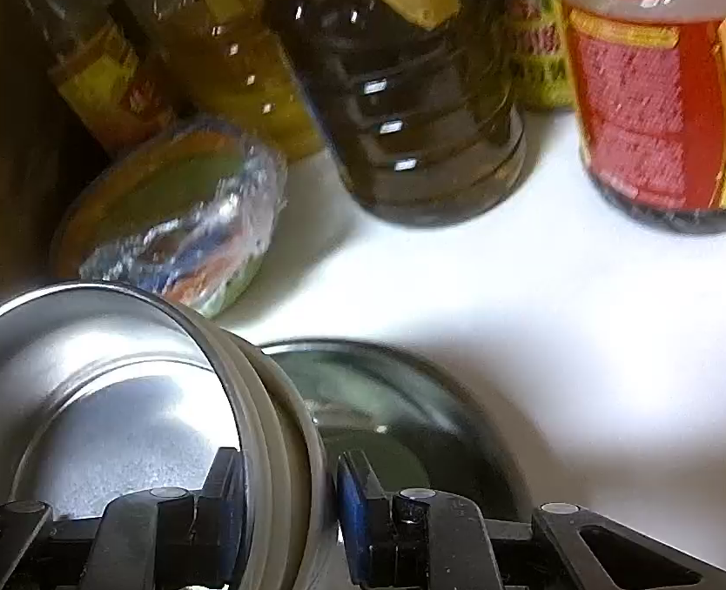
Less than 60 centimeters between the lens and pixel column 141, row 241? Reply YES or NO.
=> YES.
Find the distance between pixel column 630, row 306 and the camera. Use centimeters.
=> I'd estimate 28.2 centimeters.
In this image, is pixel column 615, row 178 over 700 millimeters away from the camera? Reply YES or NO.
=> NO.
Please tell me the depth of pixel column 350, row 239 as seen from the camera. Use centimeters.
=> Around 37.5 centimeters.
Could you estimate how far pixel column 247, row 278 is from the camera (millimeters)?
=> Roughly 346 millimeters.
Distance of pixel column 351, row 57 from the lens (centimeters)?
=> 28.3 centimeters or so.
